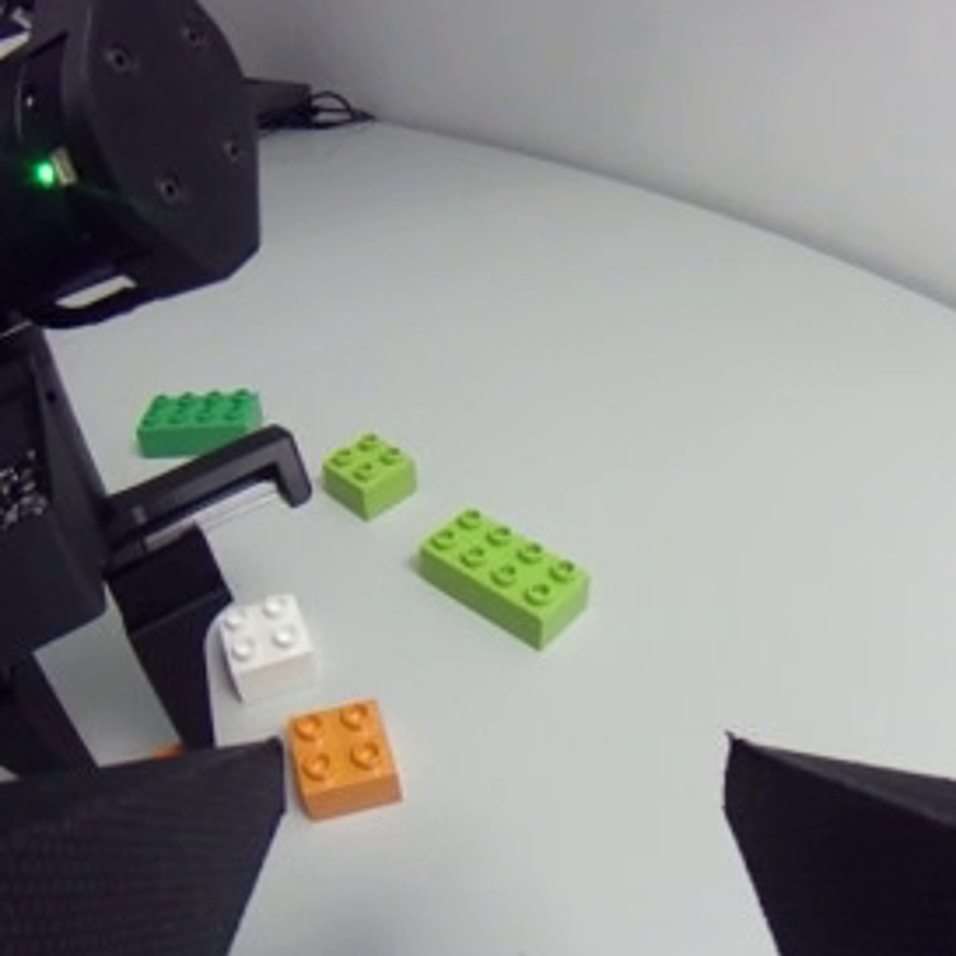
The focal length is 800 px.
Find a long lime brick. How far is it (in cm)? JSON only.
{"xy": [502, 569], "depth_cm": 31.0}
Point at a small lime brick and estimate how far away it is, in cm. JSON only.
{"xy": [362, 474], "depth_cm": 35.1}
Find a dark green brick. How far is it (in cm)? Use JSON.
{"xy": [201, 421], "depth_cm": 38.8}
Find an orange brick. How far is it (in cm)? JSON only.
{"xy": [344, 754], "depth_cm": 24.8}
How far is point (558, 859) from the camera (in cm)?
24.2
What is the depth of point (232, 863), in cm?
9.4
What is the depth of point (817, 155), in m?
0.607
